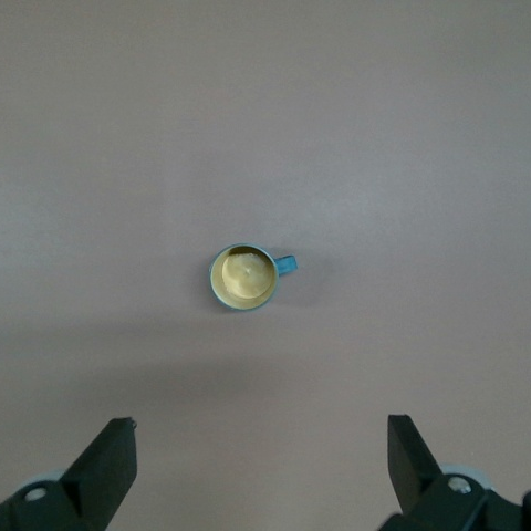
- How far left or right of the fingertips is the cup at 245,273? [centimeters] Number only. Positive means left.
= 4.8
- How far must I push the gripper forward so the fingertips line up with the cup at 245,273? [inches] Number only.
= 17.1
